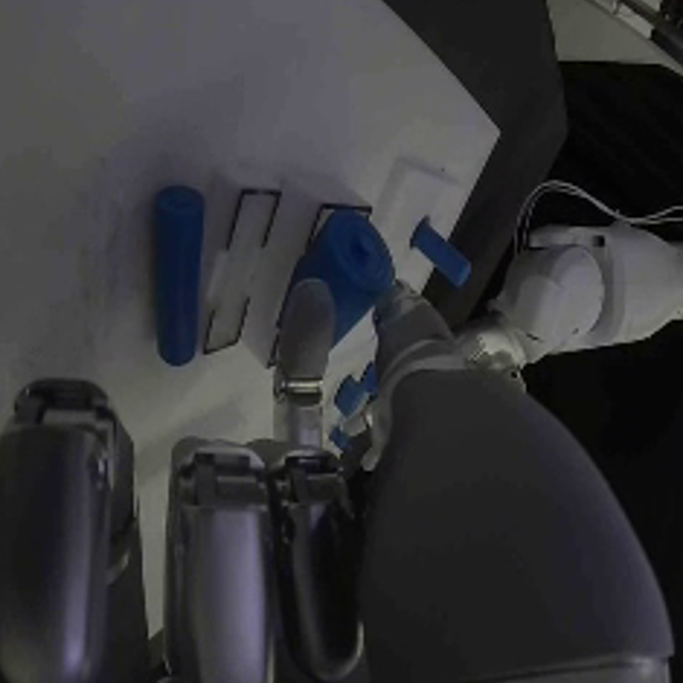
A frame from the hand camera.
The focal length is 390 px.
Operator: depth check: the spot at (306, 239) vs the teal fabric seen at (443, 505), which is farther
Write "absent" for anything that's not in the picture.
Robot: absent
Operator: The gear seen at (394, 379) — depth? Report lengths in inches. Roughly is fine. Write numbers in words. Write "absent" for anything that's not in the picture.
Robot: absent
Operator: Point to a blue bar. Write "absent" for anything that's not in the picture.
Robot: (181, 274)
